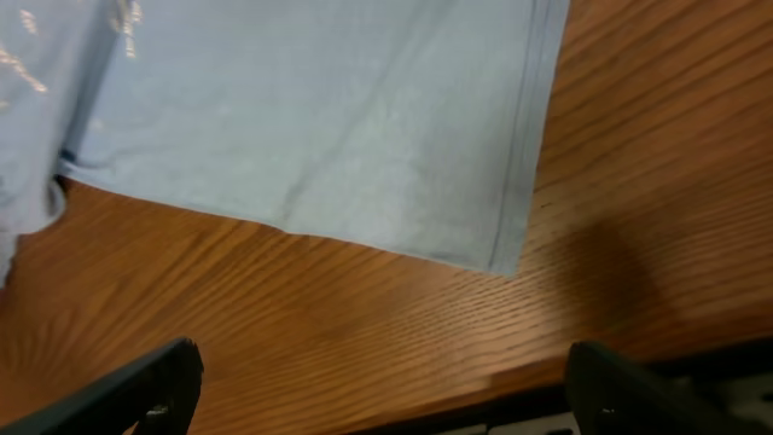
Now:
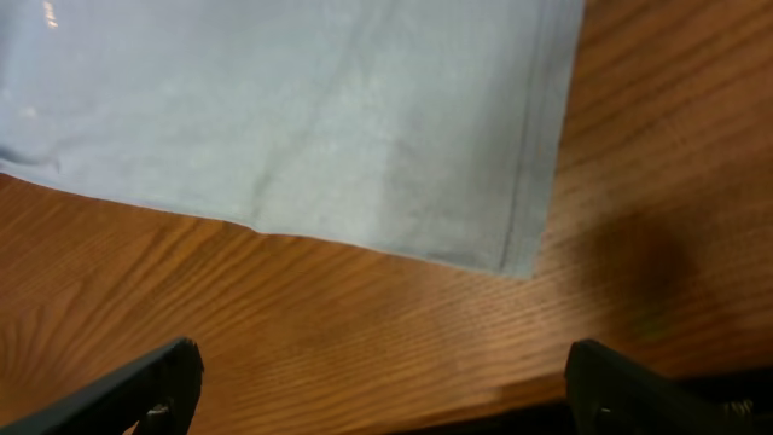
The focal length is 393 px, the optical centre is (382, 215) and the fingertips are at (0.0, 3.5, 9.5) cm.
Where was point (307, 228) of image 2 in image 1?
[330, 231]
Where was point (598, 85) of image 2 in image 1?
[565, 124]
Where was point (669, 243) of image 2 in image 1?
[623, 249]
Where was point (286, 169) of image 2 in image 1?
[316, 181]
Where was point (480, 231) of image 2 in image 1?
[474, 236]
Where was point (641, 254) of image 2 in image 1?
[603, 258]
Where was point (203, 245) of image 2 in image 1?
[237, 248]
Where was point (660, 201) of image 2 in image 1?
[615, 215]
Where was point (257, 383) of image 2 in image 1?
[274, 376]
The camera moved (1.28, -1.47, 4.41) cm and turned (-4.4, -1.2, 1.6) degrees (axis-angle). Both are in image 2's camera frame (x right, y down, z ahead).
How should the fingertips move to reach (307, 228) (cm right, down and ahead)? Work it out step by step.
Match in image 1: (330, 231)
Lens distortion: small
With the camera's turn undone = (330, 231) rotated by (4.4, 1.2, -1.6) degrees = (338, 202)
Parallax in x = 338 - 307 = 31 px
Pixels from centre = 338 - 382 = -44 px
Depth = (focal length * move right - pixels from centre * move ahead) / parallax = (393 * 1.28 - (-44) * 4.41) / 31 = (503.04 - (-194.04)) / 31 = 697.08 / 31 = 22.5 cm
Right of the camera = (x - centre x) * depth / focal length = (307 - 382) * 22.5 / 393 = -4.3 cm
Down from the camera = (y - centre y) * depth / focal length = (228 - 215) * 22.5 / 393 = 0.7 cm
Offset = (right, down, depth) - fingertips = (-4.3, 0.7, 22.5) - (0.0, 3.5, 9.5) = (-4.3, -2.8, 13.0) cm
Between the fingers? no
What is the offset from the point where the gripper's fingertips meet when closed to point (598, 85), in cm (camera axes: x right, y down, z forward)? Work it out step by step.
Match in image 1: (565, 124)
Lens distortion: small
With the camera's turn undone = (565, 124) rotated by (4.4, 1.2, -1.6) degrees = (576, 85)
Parallax in x = 576 - 598 = -22 px
Pixels from centre = 576 - 382 = 194 px
Depth = (focal length * move right - pixels from centre * move ahead) / parallax = (393 * 1.28 - 194 * 4.41) / (-22) = (503.04 - 855.54) / (-22) = -352.5 / (-22) = 16.0 cm
Right of the camera ≈ 8.9 cm
Down from the camera ≈ -5.4 cm
Offset = (right, down, depth) - fingertips = (8.9, -5.4, 16.0) - (0.0, 3.5, 9.5) = (8.9, -8.9, 6.5) cm
Between the fingers? no
